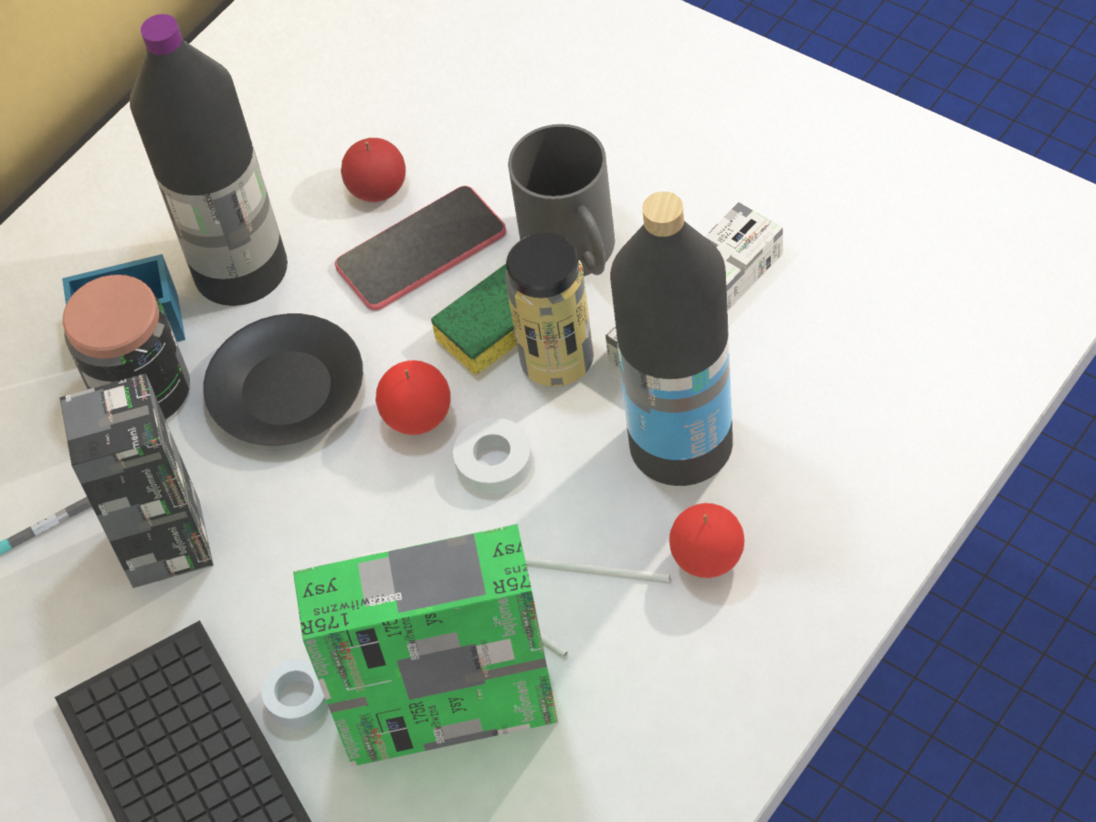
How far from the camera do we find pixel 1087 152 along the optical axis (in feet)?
9.369

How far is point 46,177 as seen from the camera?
2119 mm

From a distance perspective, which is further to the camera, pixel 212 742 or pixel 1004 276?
pixel 1004 276

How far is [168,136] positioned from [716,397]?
49.7 cm

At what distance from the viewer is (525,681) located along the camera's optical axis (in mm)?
1643

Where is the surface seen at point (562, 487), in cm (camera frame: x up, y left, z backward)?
(-6.4, -1.2, -183.1)

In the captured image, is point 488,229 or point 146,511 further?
point 488,229

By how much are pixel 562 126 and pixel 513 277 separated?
0.193 m

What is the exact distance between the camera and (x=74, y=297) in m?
1.842

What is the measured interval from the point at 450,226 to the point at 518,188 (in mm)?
133

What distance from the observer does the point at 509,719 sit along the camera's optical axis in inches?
66.41

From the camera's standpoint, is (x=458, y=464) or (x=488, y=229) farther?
(x=488, y=229)

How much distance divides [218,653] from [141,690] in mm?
71

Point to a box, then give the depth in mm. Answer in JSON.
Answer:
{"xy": [136, 479], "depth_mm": 1695}

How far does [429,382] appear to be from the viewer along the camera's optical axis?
183.7 cm

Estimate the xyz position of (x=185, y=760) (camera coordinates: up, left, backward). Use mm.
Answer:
(-273, 283, -1700)

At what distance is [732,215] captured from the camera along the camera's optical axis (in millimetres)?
1930

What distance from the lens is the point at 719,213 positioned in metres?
1.982
